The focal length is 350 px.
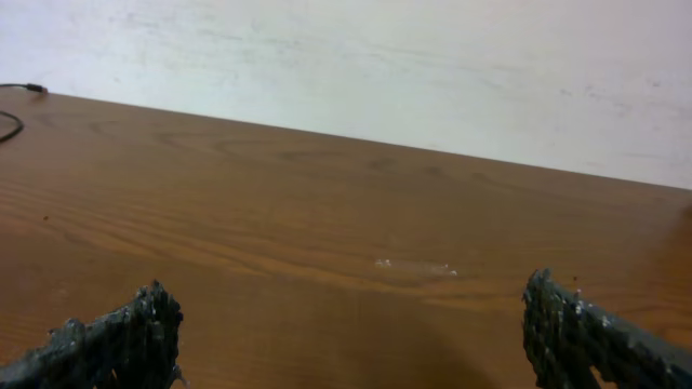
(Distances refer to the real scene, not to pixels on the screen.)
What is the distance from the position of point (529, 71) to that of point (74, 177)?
65.1 centimetres

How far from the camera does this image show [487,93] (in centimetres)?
56.1

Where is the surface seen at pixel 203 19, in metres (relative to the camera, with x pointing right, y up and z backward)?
(-0.217, 0.270, -0.546)

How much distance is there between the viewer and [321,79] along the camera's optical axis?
1.888 ft

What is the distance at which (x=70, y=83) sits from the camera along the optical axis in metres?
0.623

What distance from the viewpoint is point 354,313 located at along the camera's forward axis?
303 mm

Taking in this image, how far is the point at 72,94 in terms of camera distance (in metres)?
0.634

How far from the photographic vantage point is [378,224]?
1.362 ft

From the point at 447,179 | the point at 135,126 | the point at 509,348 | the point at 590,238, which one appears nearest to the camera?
the point at 509,348

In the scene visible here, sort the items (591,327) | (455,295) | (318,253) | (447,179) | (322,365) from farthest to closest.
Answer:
(447,179) > (318,253) > (455,295) > (322,365) > (591,327)

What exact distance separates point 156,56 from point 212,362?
52.8cm

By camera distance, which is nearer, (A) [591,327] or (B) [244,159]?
(A) [591,327]

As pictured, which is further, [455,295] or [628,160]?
[628,160]

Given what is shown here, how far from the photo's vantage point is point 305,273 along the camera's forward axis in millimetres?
336

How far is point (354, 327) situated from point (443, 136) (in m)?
0.413

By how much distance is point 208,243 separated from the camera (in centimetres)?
35.7

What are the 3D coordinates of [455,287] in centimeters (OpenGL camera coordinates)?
(11.0, -9.3, -34.1)

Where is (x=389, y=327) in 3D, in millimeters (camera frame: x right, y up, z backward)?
(40, -114, -294)

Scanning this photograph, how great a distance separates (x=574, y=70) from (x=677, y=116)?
0.186 m

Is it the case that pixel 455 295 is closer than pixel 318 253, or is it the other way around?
pixel 455 295

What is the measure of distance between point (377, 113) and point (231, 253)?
35.8 cm

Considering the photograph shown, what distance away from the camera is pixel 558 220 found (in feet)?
1.526

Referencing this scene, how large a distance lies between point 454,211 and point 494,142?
214mm
